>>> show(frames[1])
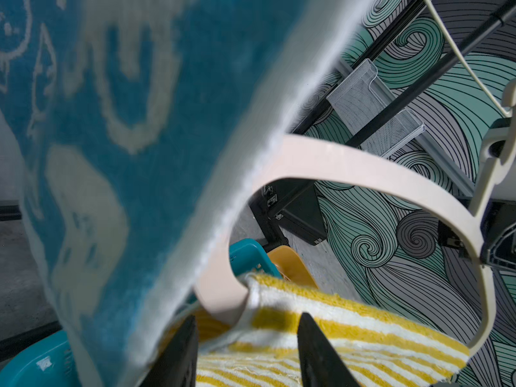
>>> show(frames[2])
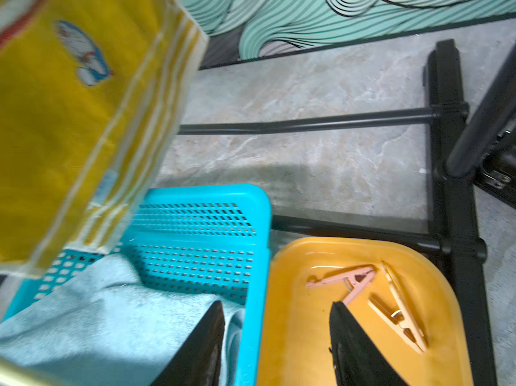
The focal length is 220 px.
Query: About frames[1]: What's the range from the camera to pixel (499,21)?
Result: 334 mm.
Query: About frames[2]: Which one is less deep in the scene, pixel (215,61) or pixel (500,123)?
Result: Pixel (500,123).
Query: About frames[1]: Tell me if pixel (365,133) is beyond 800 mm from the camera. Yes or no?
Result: No.
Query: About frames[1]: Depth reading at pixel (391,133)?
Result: 664 mm.
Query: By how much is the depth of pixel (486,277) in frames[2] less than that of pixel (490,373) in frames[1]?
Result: 408 mm.
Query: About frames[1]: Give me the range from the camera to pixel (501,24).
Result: 337 mm.
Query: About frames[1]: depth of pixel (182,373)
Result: 68 mm.
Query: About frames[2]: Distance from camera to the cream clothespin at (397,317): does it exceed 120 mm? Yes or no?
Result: Yes.
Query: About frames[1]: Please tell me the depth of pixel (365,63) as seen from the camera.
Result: 708 mm.
